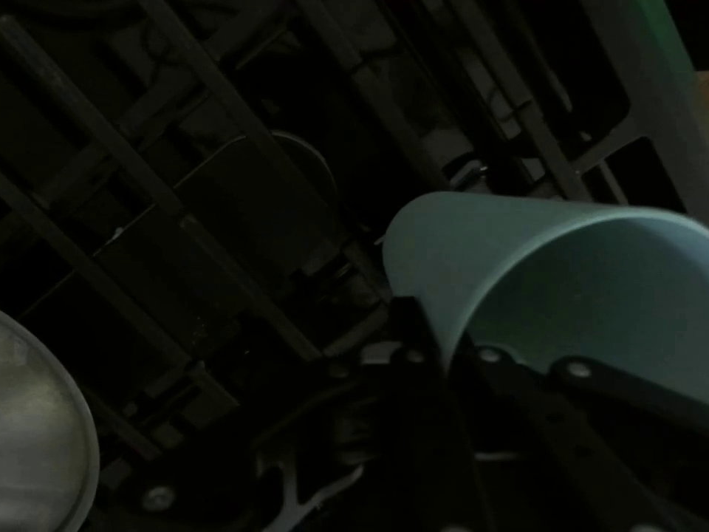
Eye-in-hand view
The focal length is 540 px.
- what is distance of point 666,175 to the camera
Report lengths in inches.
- 11.2 inches
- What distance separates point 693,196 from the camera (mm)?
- 287 millimeters
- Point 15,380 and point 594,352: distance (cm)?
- 26.1 centimeters
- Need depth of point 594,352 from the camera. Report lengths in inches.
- 7.7 inches
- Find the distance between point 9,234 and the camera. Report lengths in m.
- 0.247 meters
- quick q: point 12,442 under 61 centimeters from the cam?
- yep
